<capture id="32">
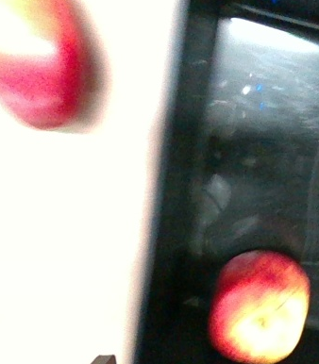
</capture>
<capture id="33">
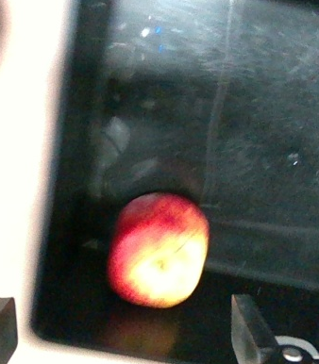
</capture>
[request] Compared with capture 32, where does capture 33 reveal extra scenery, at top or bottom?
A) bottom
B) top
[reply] A
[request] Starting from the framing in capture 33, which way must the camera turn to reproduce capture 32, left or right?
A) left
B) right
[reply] A
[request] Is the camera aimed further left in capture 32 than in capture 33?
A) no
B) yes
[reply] B
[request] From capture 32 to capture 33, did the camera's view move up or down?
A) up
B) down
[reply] B
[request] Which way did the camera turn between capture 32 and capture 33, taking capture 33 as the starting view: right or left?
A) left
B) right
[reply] A
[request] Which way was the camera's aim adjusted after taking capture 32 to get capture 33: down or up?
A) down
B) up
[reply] A
